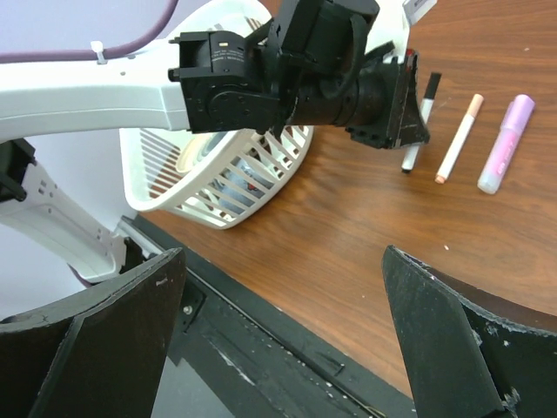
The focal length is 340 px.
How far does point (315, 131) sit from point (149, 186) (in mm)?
287

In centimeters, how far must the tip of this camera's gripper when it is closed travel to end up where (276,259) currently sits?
36.9

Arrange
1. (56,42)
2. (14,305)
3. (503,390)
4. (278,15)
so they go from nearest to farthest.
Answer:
(503,390) < (278,15) < (56,42) < (14,305)

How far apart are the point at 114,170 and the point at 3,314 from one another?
0.373 meters

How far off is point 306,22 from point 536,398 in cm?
26.1

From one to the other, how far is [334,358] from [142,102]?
342mm

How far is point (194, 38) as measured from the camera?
0.921 ft

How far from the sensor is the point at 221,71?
260mm

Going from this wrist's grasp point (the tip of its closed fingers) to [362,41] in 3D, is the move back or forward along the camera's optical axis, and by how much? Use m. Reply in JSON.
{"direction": "forward", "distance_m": 0.107}

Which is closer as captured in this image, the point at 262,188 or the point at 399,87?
the point at 399,87

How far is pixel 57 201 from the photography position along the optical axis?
38.6 cm

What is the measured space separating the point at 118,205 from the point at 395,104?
27.29 inches

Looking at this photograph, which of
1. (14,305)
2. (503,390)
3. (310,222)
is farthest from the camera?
(14,305)

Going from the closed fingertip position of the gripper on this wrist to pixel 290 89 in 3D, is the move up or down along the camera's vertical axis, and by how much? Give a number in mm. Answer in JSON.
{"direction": "up", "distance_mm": 124}

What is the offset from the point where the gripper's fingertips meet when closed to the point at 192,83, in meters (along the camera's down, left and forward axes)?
(-0.118, 0.069, 0.109)

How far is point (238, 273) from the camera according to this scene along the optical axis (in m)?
0.548

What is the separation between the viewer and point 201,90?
0.265 metres

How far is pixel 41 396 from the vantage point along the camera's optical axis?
65 mm

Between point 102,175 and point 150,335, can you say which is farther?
point 102,175

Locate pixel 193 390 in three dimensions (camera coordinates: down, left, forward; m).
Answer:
(0.259, 0.135, 0.499)

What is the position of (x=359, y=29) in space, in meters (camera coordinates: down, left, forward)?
(-0.136, -0.054, 0.249)

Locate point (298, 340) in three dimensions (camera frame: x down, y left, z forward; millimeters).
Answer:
(164, -16, 443)

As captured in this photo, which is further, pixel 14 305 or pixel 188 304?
pixel 14 305

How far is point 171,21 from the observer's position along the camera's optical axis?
76.0cm

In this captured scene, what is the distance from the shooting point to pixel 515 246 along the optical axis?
1.134 ft

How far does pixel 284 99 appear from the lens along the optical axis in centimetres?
29.4

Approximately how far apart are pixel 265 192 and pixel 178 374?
0.314m
